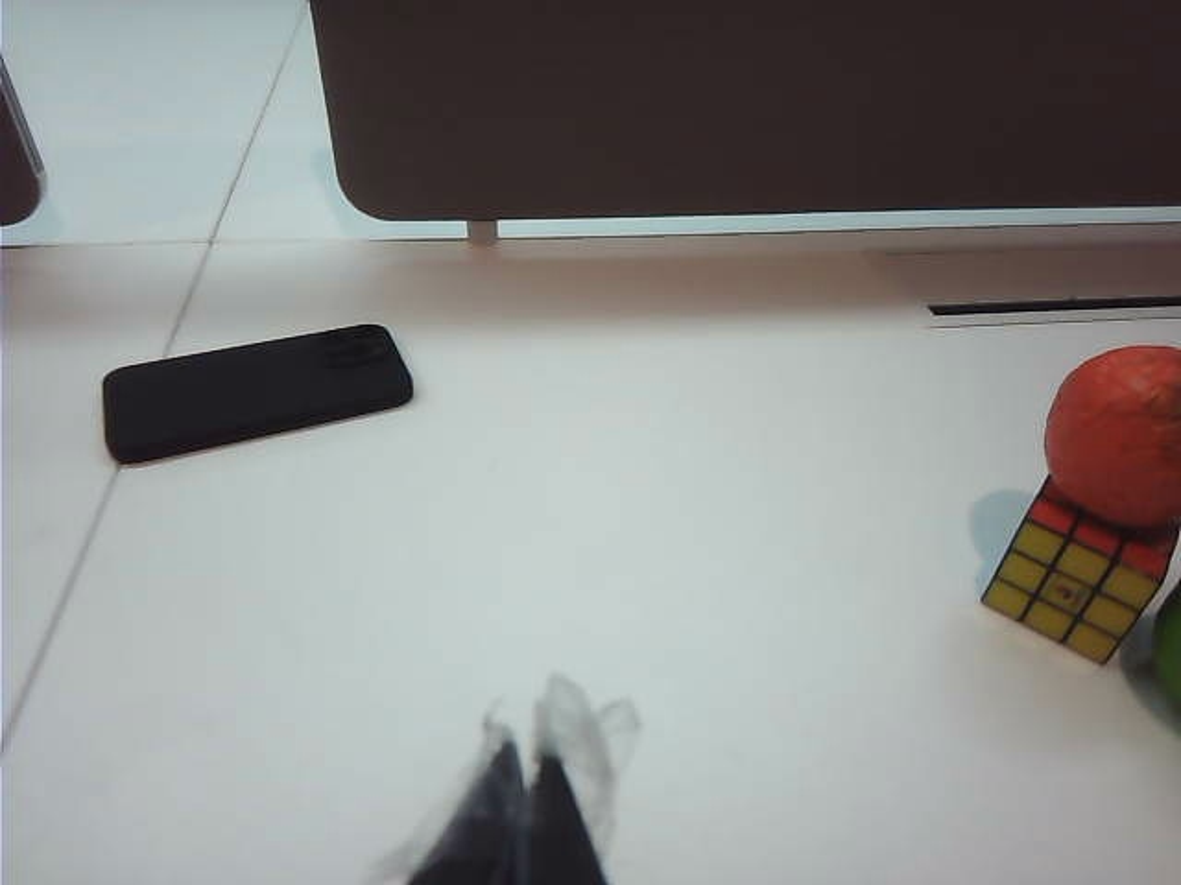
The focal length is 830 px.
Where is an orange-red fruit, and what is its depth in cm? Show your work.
Pixel: (1113, 428)
Endpoints: (1112, 351), (1112, 520)
Apparent size = 520 - 351 = 169 px
Actual size ~ 7.0 cm
Distance = focal length * actual size / apparent size = 830 * 7.0 / 169 = 34.4 cm
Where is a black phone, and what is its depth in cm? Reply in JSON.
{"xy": [203, 401], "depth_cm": 46.8}
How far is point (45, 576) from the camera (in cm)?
38.5
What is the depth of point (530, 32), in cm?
54.8
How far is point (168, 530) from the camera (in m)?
0.410
